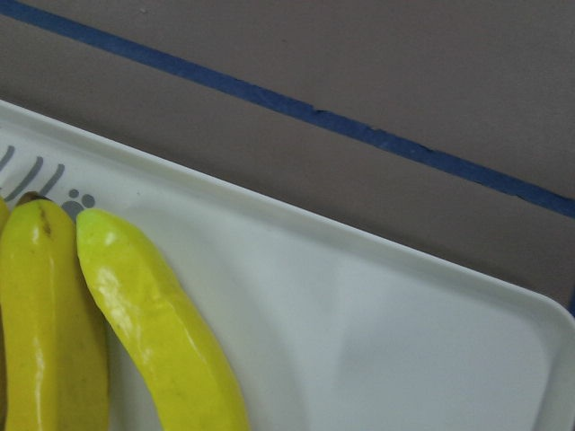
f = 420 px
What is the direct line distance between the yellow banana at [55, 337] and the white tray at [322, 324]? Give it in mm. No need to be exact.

120 millimetres

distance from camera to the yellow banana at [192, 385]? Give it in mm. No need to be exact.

177 millimetres

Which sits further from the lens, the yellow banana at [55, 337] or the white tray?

The white tray

